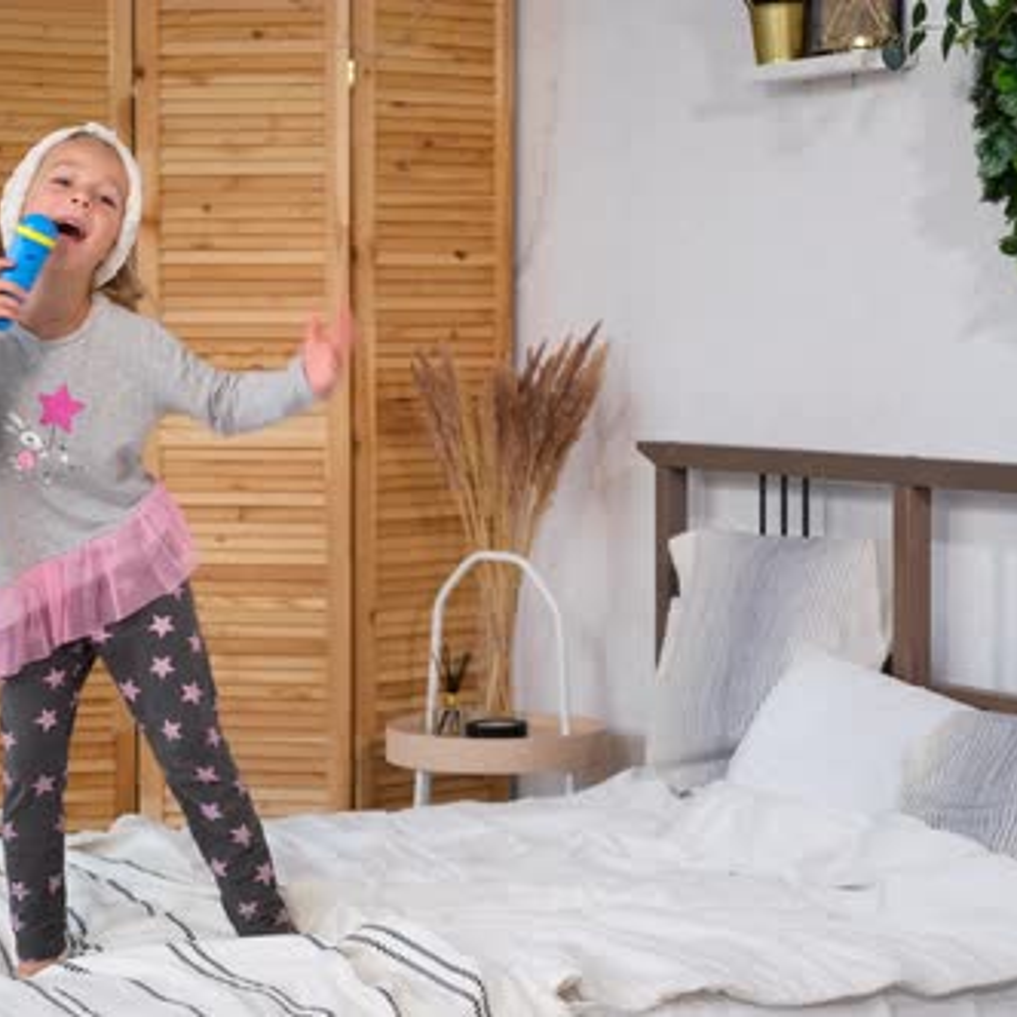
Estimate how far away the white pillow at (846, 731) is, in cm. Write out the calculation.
Opposite edges: (726, 776), (965, 707)
Physical size ≈ 36.3 cm
Size in the image = √((965 − 726)² + (776 − 707)²) = 249 px
Focal length ≈ 2420 px
Distance = focal length × physical size / size in the image = 2420 × 36.3 / 249 = 352.8 cm
